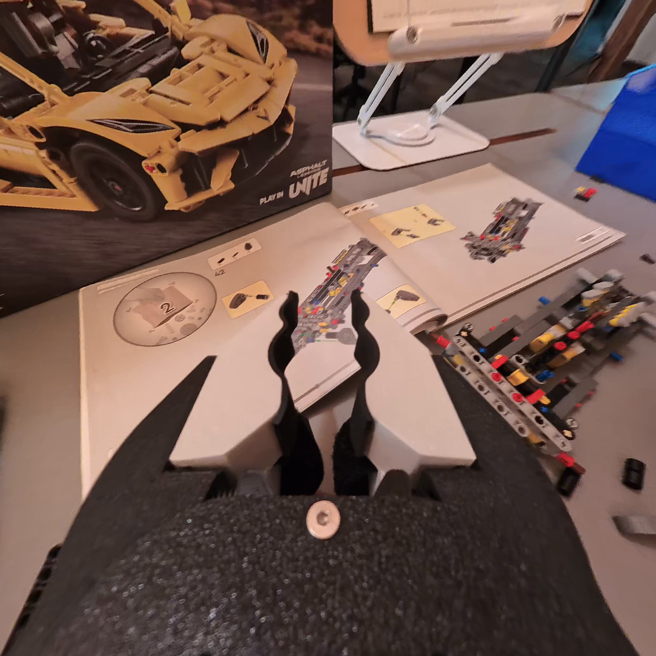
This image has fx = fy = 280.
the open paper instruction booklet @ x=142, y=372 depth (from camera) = 205 mm.
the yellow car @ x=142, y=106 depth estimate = 200 mm.
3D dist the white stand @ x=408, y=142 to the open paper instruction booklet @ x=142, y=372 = 475 mm.
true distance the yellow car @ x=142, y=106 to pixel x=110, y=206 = 79 mm.
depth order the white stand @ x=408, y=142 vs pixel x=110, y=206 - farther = The white stand @ x=408, y=142.
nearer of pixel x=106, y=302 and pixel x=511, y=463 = Pixel x=511, y=463.
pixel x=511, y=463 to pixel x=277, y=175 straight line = 318 mm.
